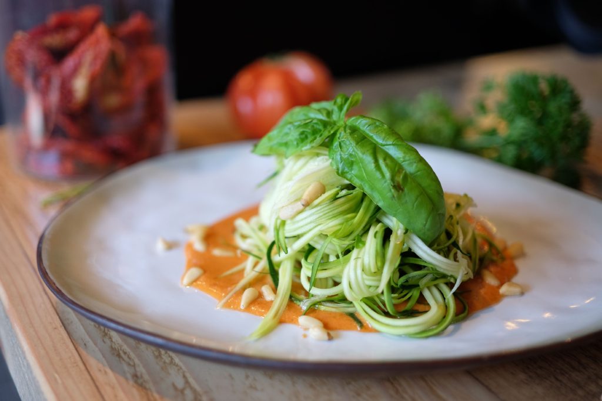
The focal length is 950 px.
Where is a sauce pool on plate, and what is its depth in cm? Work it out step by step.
Pixel: (331, 322)
Opposite edges: (187, 266), (500, 297)
Size in the image = √((500 − 187)² + (297 − 266)²) = 315 px
Actual size ≈ 14.6 cm
Distance from the camera = focal length × actual size ÷ size in the image = 950 × 14.6 ÷ 315 = 44.0 cm
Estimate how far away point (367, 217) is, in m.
0.421
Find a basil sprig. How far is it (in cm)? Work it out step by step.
Pixel: (365, 160)
Opposite edges: (290, 111), (445, 211)
Size in the image = √((445 − 290)² + (211 − 111)²) = 184 px
Actual size ≈ 7.8 cm
Distance from the camera = focal length × actual size ÷ size in the image = 950 × 7.8 ÷ 184 = 40.3 cm
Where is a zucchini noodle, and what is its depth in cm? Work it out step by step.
Pixel: (355, 253)
Opposite edges: (237, 219), (458, 284)
Size in the image = √((458 − 237)² + (284 − 219)²) = 230 px
Actual size ≈ 10.3 cm
Distance from the camera = focal length × actual size ÷ size in the image = 950 × 10.3 ÷ 230 = 42.5 cm
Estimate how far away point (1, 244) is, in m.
0.489
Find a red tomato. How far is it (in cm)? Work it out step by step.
Pixel: (276, 90)
Opposite edges: (233, 110), (325, 66)
Size in the image = √((325 − 233)² + (110 − 66)²) = 102 px
Actual size ≈ 7.2 cm
Distance from the camera = focal length × actual size ÷ size in the image = 950 × 7.2 ÷ 102 = 67.1 cm
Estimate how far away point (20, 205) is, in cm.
53.6
